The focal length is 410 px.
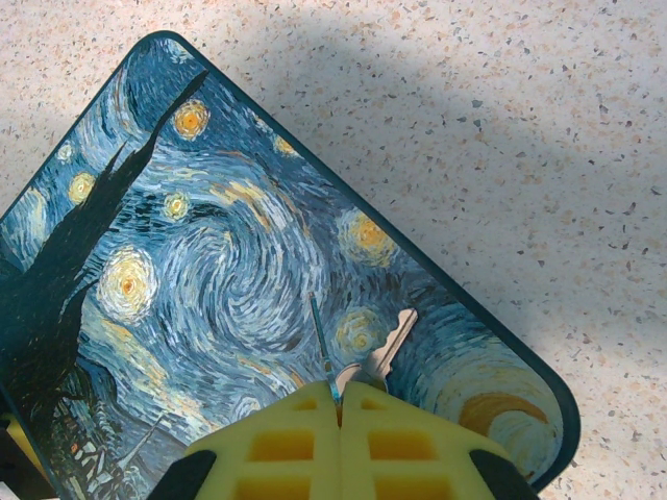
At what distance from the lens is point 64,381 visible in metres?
0.133

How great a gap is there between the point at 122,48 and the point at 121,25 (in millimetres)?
16

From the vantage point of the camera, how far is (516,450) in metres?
0.092

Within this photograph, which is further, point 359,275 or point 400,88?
point 400,88

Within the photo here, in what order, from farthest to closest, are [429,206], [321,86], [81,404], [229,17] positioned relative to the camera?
[229,17]
[321,86]
[429,206]
[81,404]

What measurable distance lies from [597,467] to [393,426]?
4.73 inches

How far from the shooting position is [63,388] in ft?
0.436

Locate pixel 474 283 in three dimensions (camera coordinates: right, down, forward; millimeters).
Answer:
(57, 12, 166)

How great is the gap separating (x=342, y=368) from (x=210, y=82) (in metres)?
0.095

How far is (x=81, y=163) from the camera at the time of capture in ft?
0.456

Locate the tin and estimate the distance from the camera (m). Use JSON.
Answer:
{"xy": [208, 240], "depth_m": 0.121}

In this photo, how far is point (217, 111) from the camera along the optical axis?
0.405 ft

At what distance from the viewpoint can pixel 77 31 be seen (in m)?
0.258

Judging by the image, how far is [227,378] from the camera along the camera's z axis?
114 millimetres

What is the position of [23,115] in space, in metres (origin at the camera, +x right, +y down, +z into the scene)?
(-0.203, -0.091, 0.263)

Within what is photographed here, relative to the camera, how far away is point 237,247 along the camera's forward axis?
0.387ft

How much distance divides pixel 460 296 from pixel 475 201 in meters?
0.079

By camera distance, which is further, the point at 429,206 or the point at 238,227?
the point at 429,206
